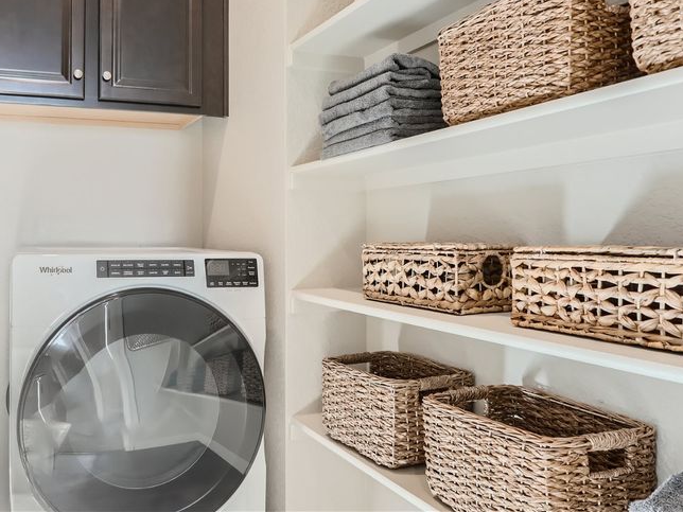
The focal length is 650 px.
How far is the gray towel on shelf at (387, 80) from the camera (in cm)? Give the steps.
Endpoints: (325, 98), (438, 78)
Real size ≈ 22.7 cm
Size in pixels = √((438 - 325)² + (98 - 78)²) = 115 px
Distance = focal length · real size / size in pixels = 650 · 22.7 / 115 = 128.3 cm
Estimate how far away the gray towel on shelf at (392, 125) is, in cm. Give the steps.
Endpoints: (324, 139), (442, 119)
Real size ≈ 23.7 cm
Size in pixels = √((442 - 324)² + (139 - 119)²) = 120 px
Distance = focal length · real size / size in pixels = 650 · 23.7 / 120 = 128.4 cm
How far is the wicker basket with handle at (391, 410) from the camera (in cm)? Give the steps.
Endpoints: (321, 381), (475, 381)
Real size ≈ 31.5 cm
Size in pixels = 475 - 321 = 154 px
Distance = focal length · real size / size in pixels = 650 · 31.5 / 154 = 133.0 cm
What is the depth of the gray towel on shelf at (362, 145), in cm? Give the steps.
Endpoints: (320, 156), (406, 135)
Real size ≈ 18.4 cm
Size in pixels = √((406 - 320)² + (156 - 135)²) = 89 px
Distance = focal length · real size / size in pixels = 650 · 18.4 / 89 = 134.4 cm
